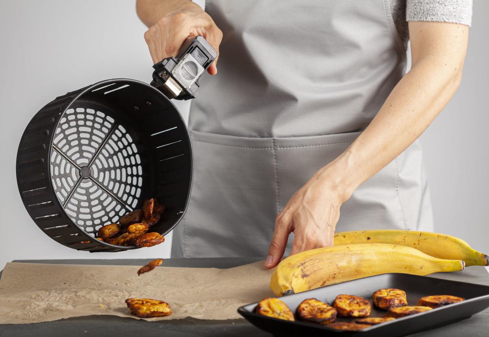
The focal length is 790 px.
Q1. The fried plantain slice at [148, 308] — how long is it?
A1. It comes to about 4.9 centimeters.

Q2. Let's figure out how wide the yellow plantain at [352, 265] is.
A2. Approximately 4.0 centimeters.

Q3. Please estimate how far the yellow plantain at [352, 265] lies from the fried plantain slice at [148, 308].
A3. About 25.5 centimeters, straight-line.

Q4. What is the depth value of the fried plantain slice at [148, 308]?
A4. 84.4 centimeters.

